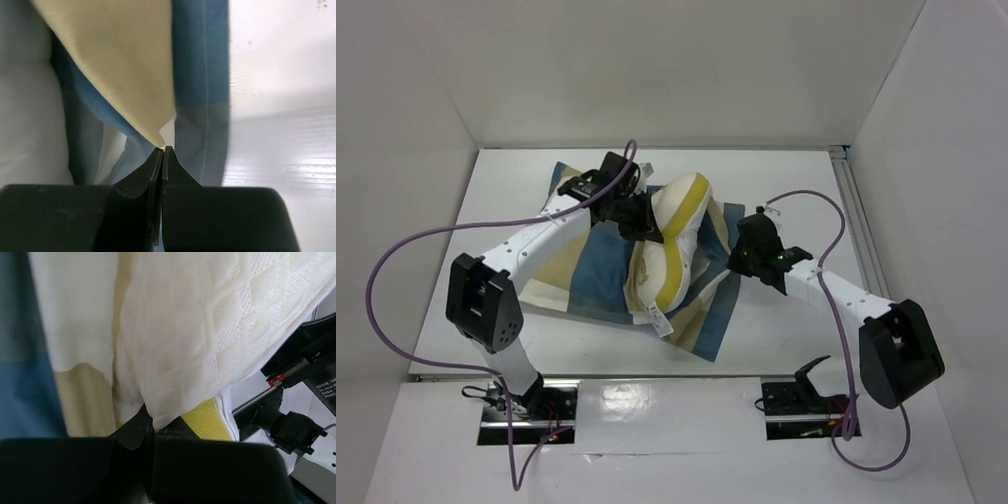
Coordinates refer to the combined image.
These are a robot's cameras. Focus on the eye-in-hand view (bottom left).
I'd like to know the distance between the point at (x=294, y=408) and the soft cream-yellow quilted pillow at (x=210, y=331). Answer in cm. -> ~72.2 cm
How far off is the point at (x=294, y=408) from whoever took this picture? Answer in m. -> ~0.678 m
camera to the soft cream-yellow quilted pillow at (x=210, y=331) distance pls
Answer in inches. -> ~3.5 in
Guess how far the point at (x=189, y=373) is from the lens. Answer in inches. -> ~3.8 in
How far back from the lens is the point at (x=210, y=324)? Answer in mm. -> ~88 mm
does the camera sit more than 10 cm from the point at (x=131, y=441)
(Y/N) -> N
